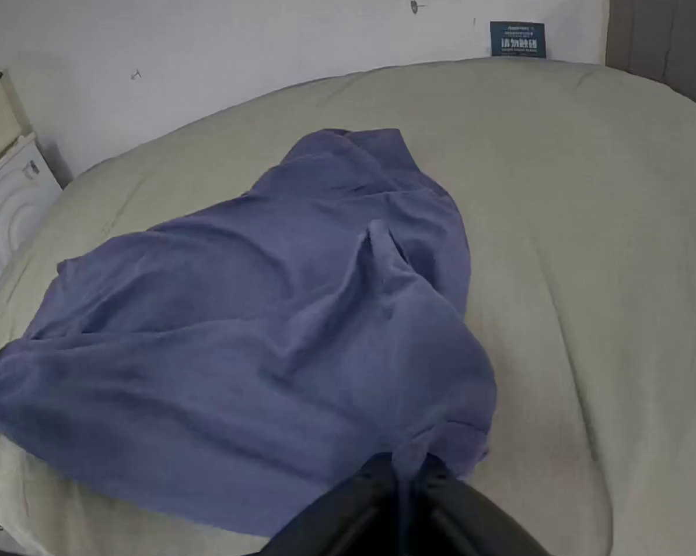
When pixel (446, 27) and pixel (245, 335) are compared by distance to the camera, the closer is pixel (245, 335).
When pixel (289, 180) and pixel (517, 33) are compared by distance to the camera, the closer is pixel (289, 180).
When pixel (355, 53) and pixel (683, 426) are compared by distance to the camera, the closer is pixel (683, 426).
The straight-line distance between pixel (683, 426) and pixel (446, 27) is 1.104 m.
